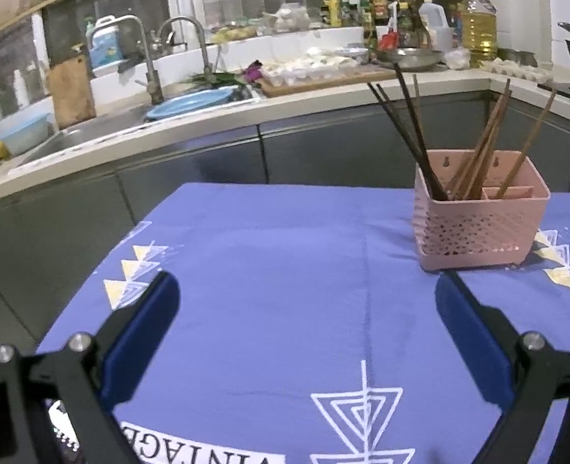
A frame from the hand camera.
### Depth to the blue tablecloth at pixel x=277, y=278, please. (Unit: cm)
39.0 cm.

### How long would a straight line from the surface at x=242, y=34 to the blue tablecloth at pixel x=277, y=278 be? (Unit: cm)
103.4 cm.

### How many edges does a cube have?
A cube has 12 edges.

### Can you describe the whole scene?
A table in a kitchen is covered with a blue cloth printed with white and yellow triangles, and a pink basket holding chopsticks stands toward the right. Behind it runs a pale counter with dark cabinet fronts, a sink on the left, and bottles, bowls and food along the top. Two dark gripper fingers with blue inner pads come in from the lower left and right.

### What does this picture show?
A robot gripper's two fingers reach over a blue cloth-covered table with a pink basket of chopsticks on it, in front of a kitchen counter.

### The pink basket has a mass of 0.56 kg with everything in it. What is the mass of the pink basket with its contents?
The pink basket and its contents have a mass of 0.56 kg.

